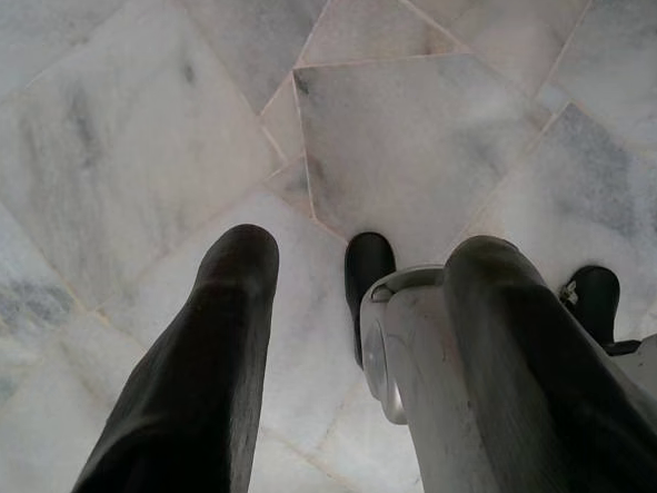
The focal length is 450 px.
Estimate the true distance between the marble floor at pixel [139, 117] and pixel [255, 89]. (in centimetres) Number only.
16.9

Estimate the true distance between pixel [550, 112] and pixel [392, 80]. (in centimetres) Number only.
22.2

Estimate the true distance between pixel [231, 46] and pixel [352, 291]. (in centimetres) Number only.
37.9

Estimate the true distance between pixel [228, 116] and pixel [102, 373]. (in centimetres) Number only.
41.5

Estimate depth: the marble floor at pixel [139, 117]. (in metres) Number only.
0.636

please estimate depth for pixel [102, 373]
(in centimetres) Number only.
66.1

